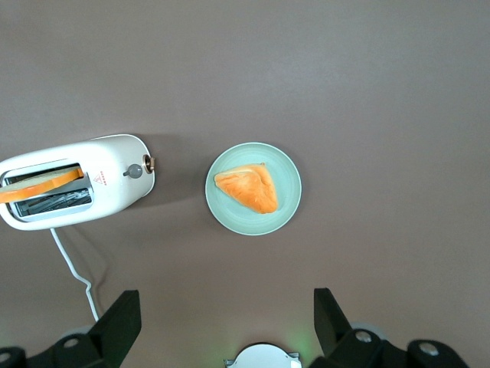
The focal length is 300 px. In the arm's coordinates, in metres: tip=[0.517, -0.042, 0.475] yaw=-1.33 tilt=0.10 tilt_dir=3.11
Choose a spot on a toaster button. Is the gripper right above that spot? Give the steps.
Toaster button: pixel (135, 171)
Going straight down, the gripper lands at: (250, 159)
Offset right in the image ≈ -0.189 m
Offset up in the image ≈ 0.003 m
Image right, in the arm's axes = (cos(yaw), sin(yaw)) = (cos(-1.33), sin(-1.33)) = (0.238, -0.971)
Image up, in the arm's axes = (-sin(yaw), cos(yaw)) = (0.971, 0.238)
Move = offset right * image right + offset up * image up = -0.189 * (0.238, -0.971) + 0.003 * (0.971, 0.238) = (-0.042, 0.184) m
Goal = tip + move = (0.517, -0.042) + (-0.042, 0.184) = (0.475, 0.142) m
Distance to move = sqrt((-0.042)^2 + 0.184^2) = 0.189 m
Lined up (within 0.02 m)? 0.189 >= 0.02, so no
